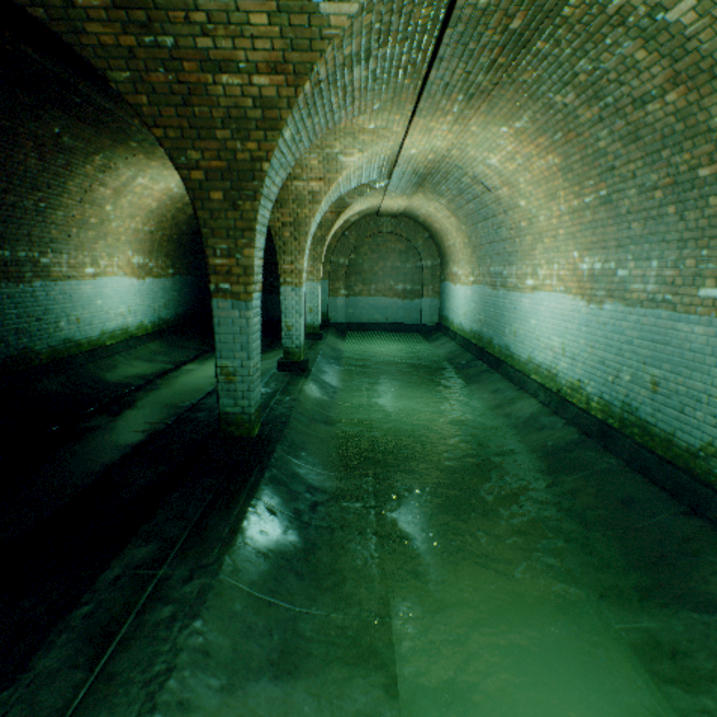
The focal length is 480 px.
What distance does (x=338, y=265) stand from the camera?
64.7 feet

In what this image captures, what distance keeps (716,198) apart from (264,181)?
4240mm

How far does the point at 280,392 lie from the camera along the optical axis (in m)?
8.67

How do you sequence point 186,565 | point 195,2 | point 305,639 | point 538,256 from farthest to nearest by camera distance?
1. point 538,256
2. point 195,2
3. point 186,565
4. point 305,639

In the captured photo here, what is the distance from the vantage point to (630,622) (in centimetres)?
348

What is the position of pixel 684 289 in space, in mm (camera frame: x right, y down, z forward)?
(3379, -692, 5097)

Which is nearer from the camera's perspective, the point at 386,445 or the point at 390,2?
the point at 390,2

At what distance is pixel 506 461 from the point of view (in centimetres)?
659

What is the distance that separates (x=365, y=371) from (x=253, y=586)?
30.5 ft

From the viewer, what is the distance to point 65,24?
13.1 ft

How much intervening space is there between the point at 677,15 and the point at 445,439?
18.6 feet

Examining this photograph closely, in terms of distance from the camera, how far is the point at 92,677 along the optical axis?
96.5 inches

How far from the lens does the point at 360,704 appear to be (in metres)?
2.71

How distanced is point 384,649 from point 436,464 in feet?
12.3

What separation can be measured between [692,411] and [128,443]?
732 centimetres

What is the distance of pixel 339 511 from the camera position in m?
5.00

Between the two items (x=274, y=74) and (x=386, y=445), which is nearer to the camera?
(x=274, y=74)

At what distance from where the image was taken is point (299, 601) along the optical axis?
3.50 metres

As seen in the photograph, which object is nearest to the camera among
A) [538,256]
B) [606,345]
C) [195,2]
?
[195,2]

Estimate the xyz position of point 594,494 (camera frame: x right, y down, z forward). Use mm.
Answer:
(2674, 1563, 5401)

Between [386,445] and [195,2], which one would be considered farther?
[386,445]

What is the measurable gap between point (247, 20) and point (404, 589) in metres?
4.77

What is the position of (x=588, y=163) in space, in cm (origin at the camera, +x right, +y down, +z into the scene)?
(292, -246, 636)
